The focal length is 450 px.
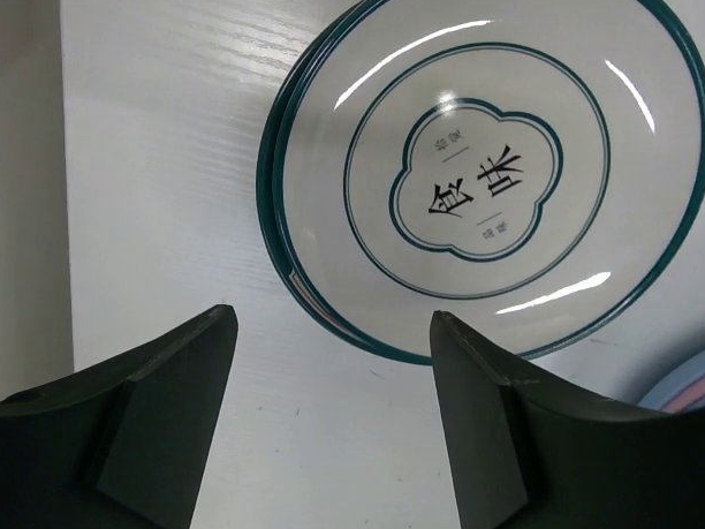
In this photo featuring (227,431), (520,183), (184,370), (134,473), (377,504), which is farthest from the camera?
(377,504)

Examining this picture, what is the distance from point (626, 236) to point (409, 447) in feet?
0.58

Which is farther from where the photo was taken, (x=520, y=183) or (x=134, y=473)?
(x=520, y=183)

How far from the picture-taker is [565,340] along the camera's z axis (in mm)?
250

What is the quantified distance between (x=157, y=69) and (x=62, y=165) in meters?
0.07

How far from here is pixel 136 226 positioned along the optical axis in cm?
22.2

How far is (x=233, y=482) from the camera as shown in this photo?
304 millimetres

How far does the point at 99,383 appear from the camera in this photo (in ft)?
0.27

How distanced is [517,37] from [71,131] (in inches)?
7.83

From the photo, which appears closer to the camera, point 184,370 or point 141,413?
point 141,413

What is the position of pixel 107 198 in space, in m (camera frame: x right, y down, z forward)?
(-0.118, -0.032, 0.216)

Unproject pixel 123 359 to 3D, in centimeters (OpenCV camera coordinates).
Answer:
(-4.9, 2.0, 9.7)

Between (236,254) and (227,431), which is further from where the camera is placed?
(227,431)

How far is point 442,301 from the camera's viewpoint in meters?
0.24

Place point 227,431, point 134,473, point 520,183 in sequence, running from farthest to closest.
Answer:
point 227,431 → point 520,183 → point 134,473

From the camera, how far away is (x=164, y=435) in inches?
3.75

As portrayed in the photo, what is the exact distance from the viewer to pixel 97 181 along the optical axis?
212mm

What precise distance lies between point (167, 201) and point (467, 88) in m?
0.15

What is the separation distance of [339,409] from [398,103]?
7.05 inches

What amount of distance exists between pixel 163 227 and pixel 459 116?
0.15 meters

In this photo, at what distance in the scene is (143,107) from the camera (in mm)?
198

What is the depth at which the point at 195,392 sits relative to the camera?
0.11m

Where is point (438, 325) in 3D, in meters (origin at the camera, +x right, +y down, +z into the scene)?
(0.026, 0.018, 0.136)
